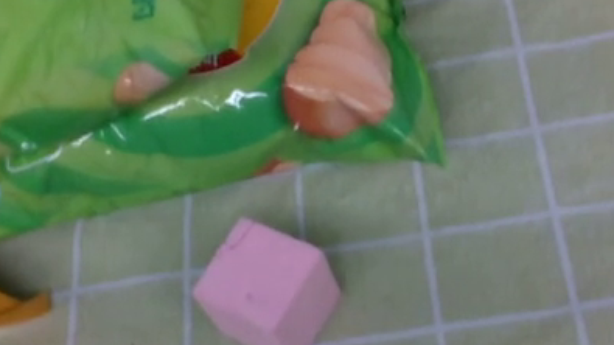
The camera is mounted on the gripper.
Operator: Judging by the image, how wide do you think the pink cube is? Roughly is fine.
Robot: I'd put it at 48 mm.
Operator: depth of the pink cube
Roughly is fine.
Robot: Somewhere near 321 mm.
